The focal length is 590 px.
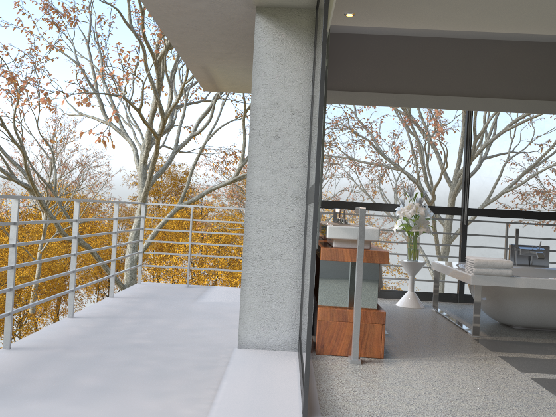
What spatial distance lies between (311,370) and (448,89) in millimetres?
4291

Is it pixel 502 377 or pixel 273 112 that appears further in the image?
pixel 273 112

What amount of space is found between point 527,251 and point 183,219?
12.3 feet

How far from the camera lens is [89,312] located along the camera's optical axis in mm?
4934

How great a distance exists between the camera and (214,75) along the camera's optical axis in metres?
6.13

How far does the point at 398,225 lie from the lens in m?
6.26

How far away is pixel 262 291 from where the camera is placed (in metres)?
3.96

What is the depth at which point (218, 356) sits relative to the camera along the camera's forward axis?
3.73 m

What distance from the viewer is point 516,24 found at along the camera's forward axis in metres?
5.49

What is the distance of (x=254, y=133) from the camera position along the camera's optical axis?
3.96 m

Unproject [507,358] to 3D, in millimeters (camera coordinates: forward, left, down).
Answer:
(4099, -1586, 1038)

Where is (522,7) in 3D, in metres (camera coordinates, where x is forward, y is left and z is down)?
(5.05, -2.09, -1.72)

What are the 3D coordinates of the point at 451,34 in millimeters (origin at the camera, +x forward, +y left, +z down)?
(6580, -1937, -1941)

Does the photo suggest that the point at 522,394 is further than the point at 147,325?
No

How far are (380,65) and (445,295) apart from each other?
271 centimetres

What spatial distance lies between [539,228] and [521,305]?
11.3ft

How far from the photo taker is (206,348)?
390 centimetres

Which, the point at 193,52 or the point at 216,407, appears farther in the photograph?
the point at 193,52

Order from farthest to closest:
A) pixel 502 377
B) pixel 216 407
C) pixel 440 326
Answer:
pixel 440 326
pixel 502 377
pixel 216 407

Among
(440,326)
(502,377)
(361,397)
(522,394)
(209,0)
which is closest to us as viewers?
(361,397)

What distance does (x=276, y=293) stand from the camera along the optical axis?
3.96 meters

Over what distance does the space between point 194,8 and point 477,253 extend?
5508 mm

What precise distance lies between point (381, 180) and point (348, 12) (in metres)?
19.7
